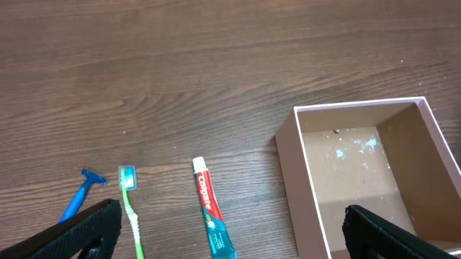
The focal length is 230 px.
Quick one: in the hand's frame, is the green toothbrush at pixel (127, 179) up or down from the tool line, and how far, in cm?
down 14.0
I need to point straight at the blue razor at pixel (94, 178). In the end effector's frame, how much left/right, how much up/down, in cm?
left 19.8; down 13.8
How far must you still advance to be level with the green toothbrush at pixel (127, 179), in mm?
199
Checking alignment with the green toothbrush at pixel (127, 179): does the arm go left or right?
left
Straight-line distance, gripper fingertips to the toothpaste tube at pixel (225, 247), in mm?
248
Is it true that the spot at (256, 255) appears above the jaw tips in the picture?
no
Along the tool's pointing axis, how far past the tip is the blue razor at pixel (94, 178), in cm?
19.9
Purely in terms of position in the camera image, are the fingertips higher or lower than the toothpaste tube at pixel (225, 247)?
higher
